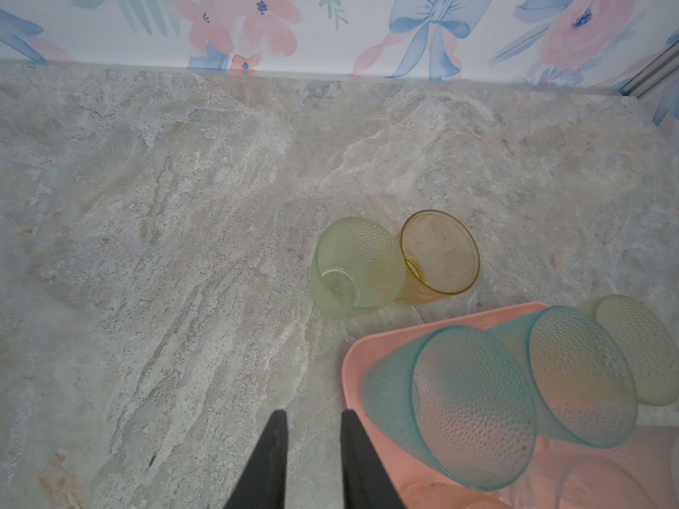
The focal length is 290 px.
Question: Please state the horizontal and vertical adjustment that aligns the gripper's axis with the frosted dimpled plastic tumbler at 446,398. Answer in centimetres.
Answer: right 7.4 cm, then down 4.9 cm

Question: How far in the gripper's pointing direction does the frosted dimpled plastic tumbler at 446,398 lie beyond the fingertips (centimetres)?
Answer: about 4.8 cm

